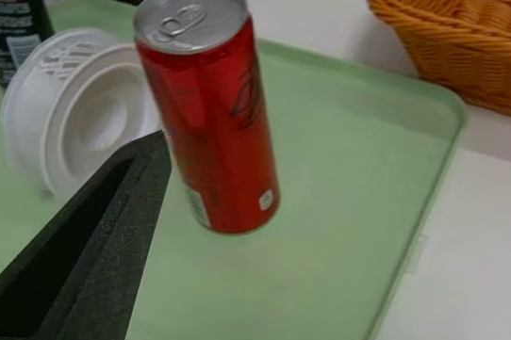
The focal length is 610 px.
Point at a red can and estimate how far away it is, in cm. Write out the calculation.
Pixel: (194, 33)
Edge pixels: (163, 121), (263, 93)
Apparent size = √((263 − 163)² + (121 − 93)²) = 104 px
Real size ≈ 5.1 cm
Depth = focal length × real size / apparent size = 610 × 5.1 / 104 = 29.9 cm
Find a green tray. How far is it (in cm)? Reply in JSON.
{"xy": [261, 306], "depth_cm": 35.0}
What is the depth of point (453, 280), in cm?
36.1
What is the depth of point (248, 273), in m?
0.364
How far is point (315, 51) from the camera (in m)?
0.481
